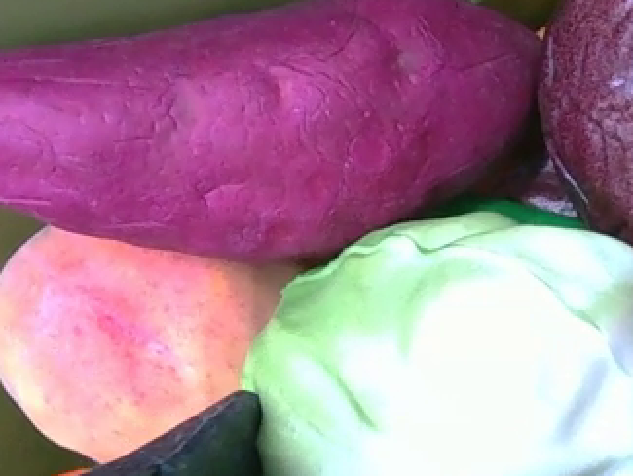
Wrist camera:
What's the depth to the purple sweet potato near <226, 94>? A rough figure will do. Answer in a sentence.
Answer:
From the lens, the purple sweet potato near <226, 94> is about 16 cm away.
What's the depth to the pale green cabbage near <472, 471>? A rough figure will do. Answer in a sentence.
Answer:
From the lens, the pale green cabbage near <472, 471> is about 12 cm away.
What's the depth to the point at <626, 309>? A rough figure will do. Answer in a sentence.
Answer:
From the lens, the point at <626, 309> is about 13 cm away.
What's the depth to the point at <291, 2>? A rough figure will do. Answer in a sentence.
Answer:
From the lens, the point at <291, 2> is about 17 cm away.
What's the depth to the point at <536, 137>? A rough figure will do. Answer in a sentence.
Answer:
From the lens, the point at <536, 137> is about 17 cm away.
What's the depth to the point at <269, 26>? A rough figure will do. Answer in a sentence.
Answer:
From the lens, the point at <269, 26> is about 16 cm away.
